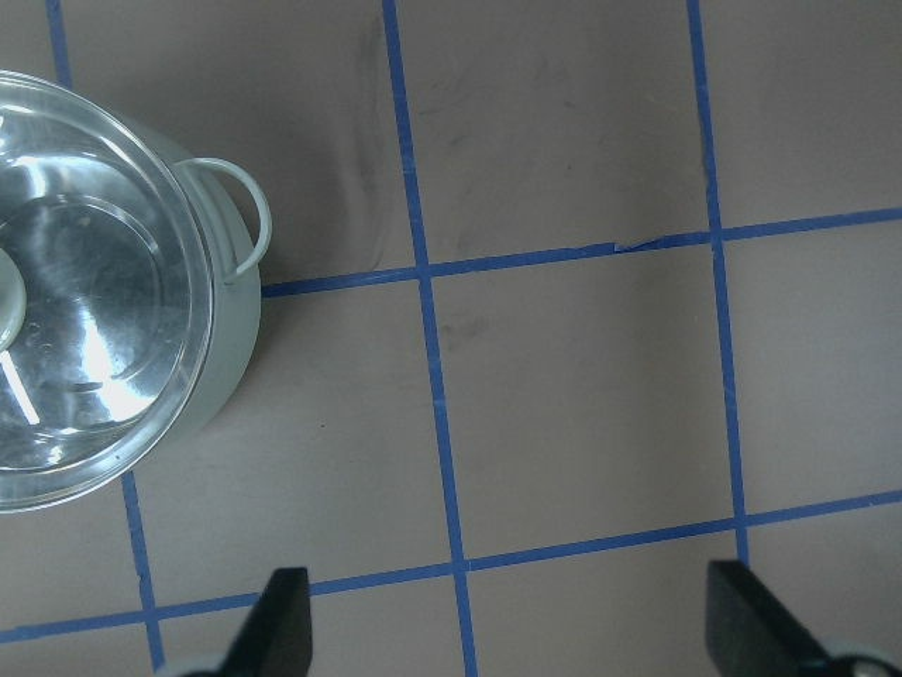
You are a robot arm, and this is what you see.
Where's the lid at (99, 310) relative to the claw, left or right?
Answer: left
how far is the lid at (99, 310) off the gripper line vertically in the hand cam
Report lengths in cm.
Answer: 5.0 up
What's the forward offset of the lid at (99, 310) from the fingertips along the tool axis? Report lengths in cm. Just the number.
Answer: 29.7
